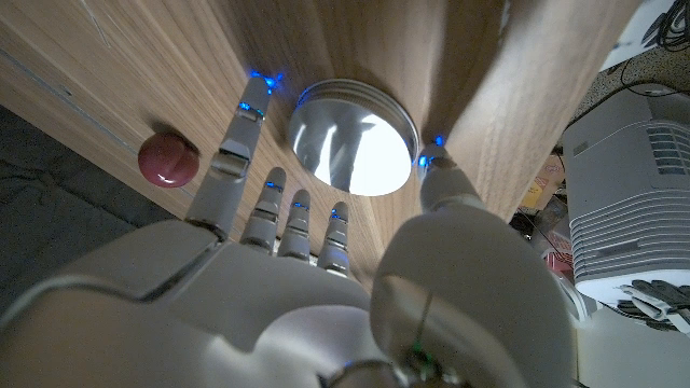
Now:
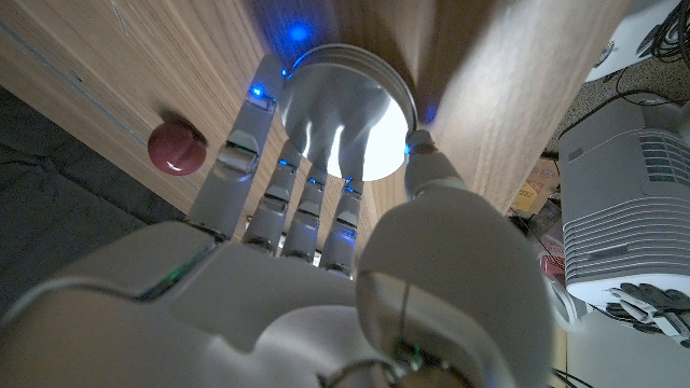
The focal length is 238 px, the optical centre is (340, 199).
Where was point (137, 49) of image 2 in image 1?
[121, 60]
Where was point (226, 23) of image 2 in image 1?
[207, 30]
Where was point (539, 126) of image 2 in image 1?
[544, 129]
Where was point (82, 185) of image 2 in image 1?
[81, 198]
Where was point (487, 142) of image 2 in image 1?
[488, 147]
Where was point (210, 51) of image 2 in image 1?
[193, 60]
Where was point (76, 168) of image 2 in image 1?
[74, 181]
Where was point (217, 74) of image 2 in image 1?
[202, 84]
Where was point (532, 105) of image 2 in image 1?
[535, 107]
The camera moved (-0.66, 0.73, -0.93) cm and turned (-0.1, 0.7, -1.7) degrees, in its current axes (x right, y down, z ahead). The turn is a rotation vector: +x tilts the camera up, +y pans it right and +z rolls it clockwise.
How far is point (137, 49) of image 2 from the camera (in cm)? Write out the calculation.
Same point in image 1: (121, 60)
Lens distortion: small, but non-square pixels can throw off triangulation
Estimated depth ≈ 20.6 cm
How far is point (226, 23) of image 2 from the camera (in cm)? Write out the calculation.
Same point in image 1: (207, 30)
Lens distortion: small, but non-square pixels can throw off triangulation
Estimated depth ≈ 15.0 cm
